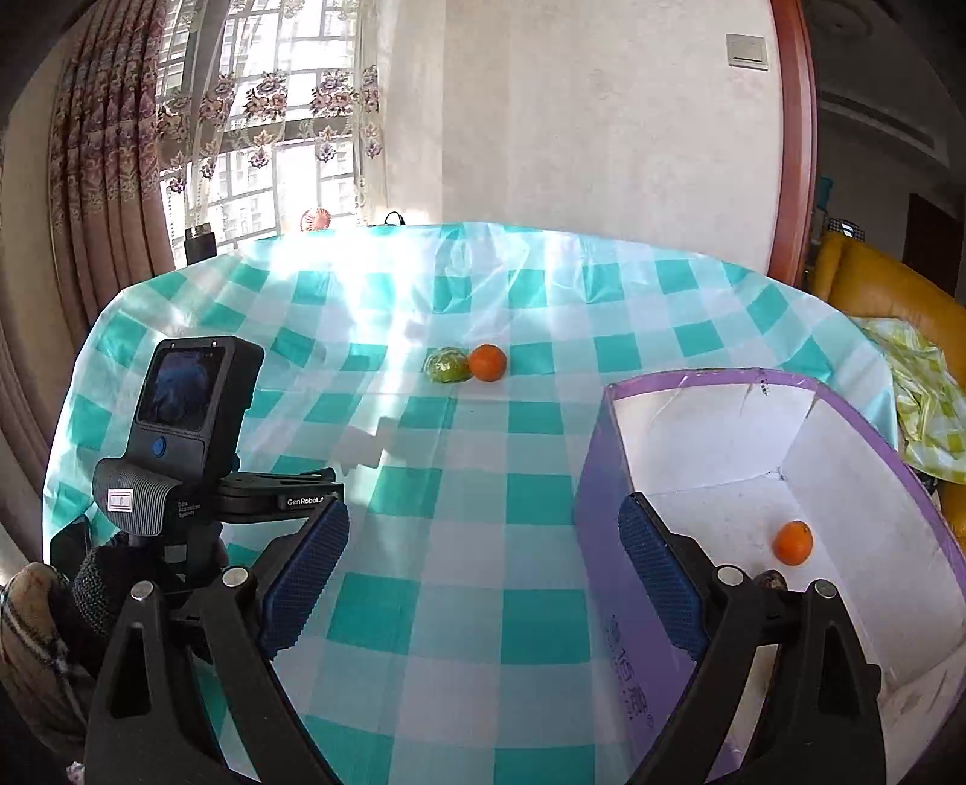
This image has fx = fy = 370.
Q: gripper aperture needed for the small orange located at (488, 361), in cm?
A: 4.5 centimetres
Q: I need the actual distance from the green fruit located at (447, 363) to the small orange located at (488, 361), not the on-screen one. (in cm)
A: 4.8 centimetres
